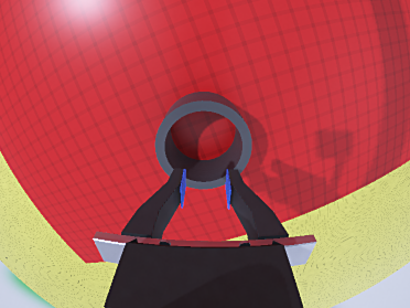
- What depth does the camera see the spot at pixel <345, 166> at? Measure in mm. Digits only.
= 276
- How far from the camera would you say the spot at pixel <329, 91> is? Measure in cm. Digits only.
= 22.6
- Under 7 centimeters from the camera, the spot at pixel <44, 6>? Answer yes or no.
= No
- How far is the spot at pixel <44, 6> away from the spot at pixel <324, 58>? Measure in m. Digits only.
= 0.356
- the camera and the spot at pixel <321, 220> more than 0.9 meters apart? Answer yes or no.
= Yes
